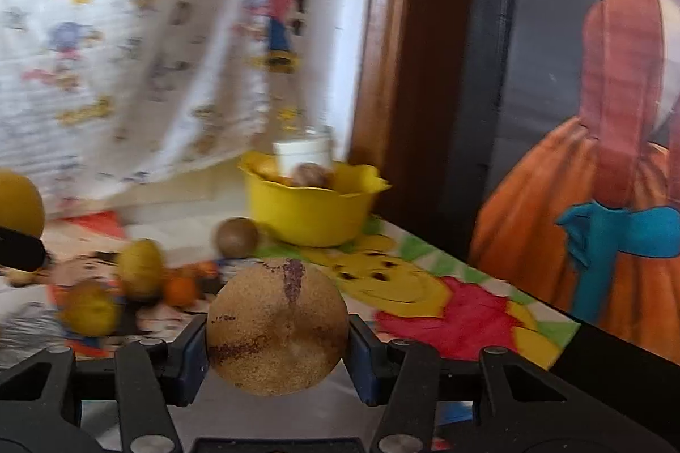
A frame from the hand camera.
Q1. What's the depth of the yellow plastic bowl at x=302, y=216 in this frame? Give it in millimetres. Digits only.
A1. 545

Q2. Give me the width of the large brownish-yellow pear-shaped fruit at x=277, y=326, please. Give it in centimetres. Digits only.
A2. 4.1

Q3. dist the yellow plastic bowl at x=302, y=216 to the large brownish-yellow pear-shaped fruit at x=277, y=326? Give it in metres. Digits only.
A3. 0.435

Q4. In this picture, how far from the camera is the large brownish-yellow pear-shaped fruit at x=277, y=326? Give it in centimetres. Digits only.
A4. 11.2

